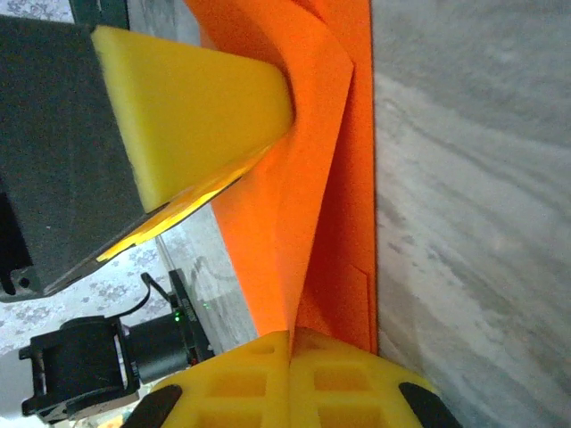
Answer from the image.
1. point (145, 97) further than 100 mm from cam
No.
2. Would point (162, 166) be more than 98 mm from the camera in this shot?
No.
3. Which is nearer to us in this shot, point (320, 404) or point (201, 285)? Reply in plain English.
That would be point (320, 404).
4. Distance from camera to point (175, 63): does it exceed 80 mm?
No.
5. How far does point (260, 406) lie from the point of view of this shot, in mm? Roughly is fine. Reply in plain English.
Approximately 58 mm.
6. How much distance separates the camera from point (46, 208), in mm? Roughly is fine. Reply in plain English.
72 mm or so.
